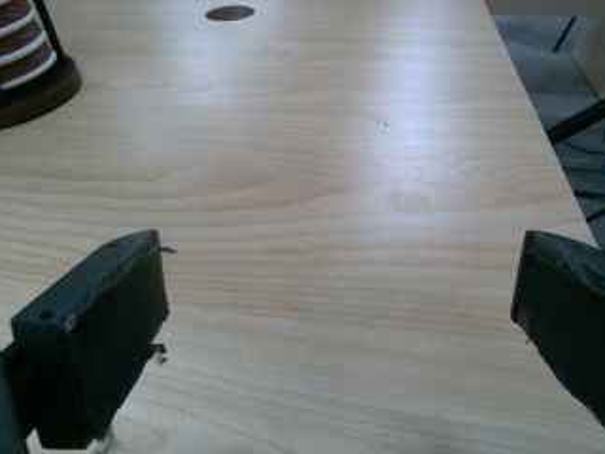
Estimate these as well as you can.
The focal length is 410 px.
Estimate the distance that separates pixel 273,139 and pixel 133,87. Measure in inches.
5.0 inches

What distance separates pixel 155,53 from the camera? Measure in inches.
13.4 inches

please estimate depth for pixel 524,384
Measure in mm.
130 millimetres

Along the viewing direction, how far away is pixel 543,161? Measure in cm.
21.5 centimetres

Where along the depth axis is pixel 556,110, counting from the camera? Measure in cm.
153.1 centimetres

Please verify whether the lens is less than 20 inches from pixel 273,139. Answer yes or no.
Yes

